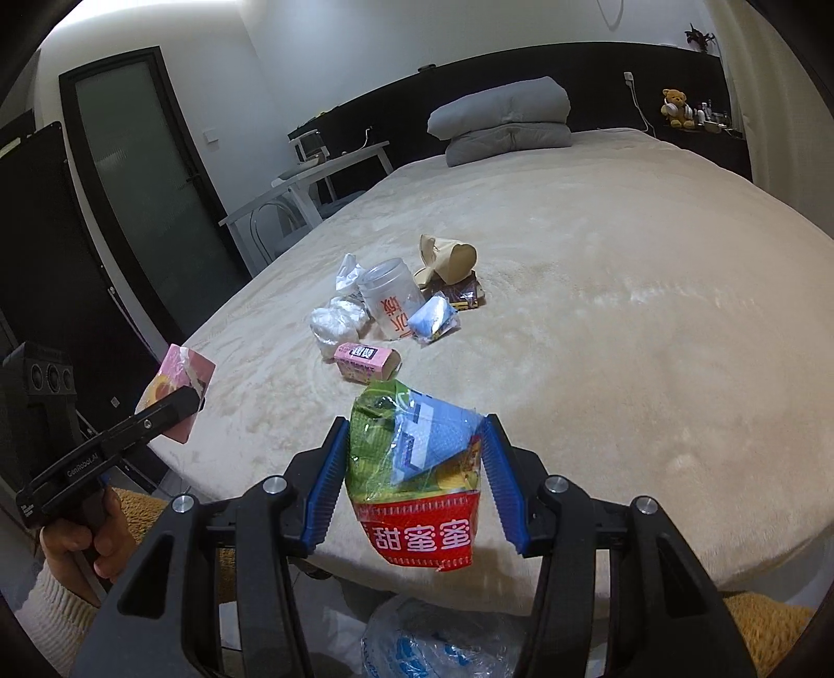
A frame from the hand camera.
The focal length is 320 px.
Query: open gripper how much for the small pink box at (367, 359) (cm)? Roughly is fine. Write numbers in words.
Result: four centimetres
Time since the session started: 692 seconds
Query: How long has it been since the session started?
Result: It has been 692 seconds since the session started.
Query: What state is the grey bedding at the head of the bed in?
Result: Folded and stacked
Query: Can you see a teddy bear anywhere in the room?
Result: Yes, there is a teddy bear near the head of the bed, on the right.
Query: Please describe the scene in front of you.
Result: My gripper is holding a crumpled green and red wrapper in front of a large bed with a cream cover. A small pile of litter, including a clear plastic cup and crumpled wrappers, lies on the bed, and a hand on the left holds another gripper with a pink item. Behind are a dark headboard, a white table and a door with a frosted panel.
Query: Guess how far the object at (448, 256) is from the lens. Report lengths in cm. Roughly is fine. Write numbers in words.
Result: thirty-four centimetres
